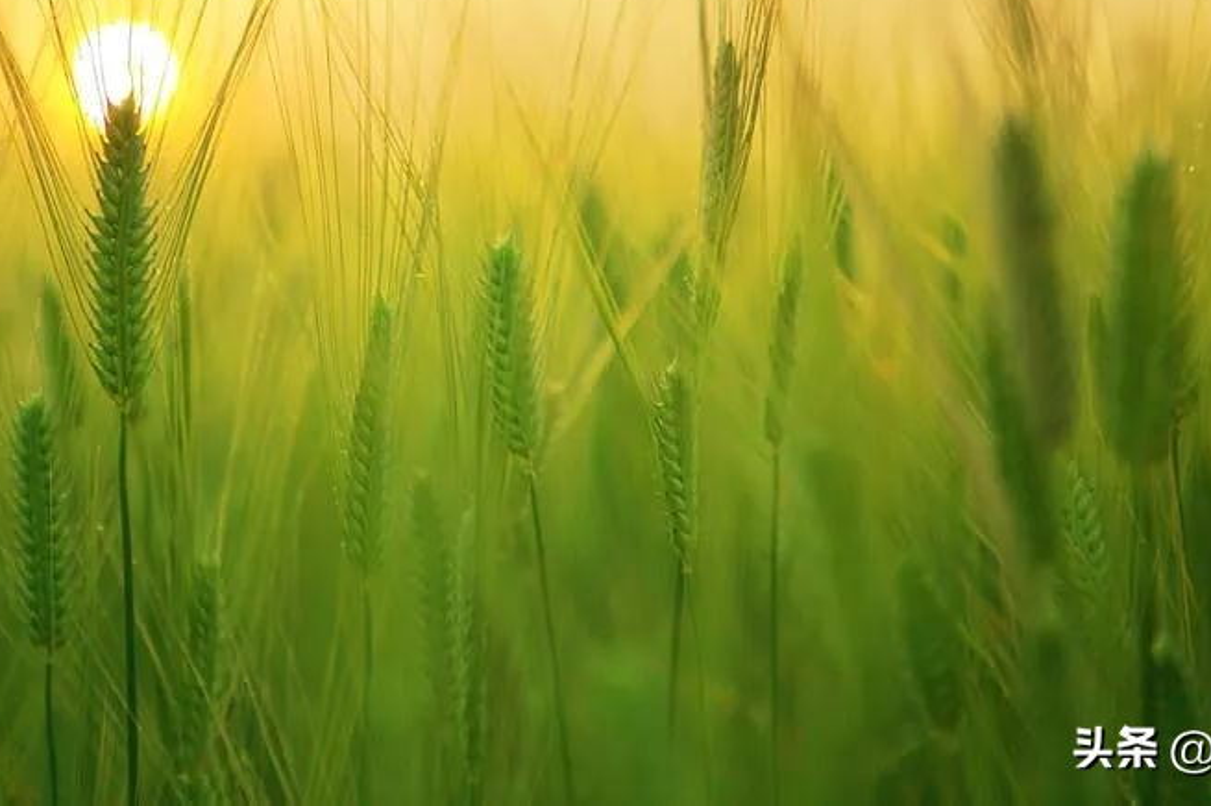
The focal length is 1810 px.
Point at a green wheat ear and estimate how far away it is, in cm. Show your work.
Location: (1034, 283)
Opposite edges: (1012, 117), (1056, 446)
Apparent size = sqrt((1056 - 1012)**2 + (446 - 117)**2) = 332 px
True size ~ 7.5 cm
Distance = focal length * true size / apparent size = 1810 * 7.5 / 332 = 40.9 cm
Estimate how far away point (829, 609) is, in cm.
46.9
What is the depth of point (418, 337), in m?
0.481
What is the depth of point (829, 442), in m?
0.484
